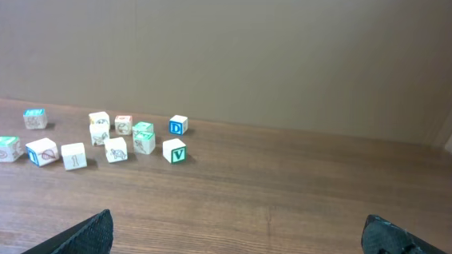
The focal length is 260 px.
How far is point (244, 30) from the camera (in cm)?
54.2
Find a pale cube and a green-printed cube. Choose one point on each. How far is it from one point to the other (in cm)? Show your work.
Pale cube: at (5, 149), depth ≈ 39.0 cm
Green-printed cube: at (145, 137), depth ≈ 45.3 cm
Difference in the image plane ≈ 19.3 cm
Depth difference = 45.3 - 39.0 = 6.3 cm
Total distance = √(difference in the image plane² + depth difference²) = √(19.3² + 6.3²) = 20.3 cm
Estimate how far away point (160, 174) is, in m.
0.415
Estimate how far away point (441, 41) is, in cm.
54.7
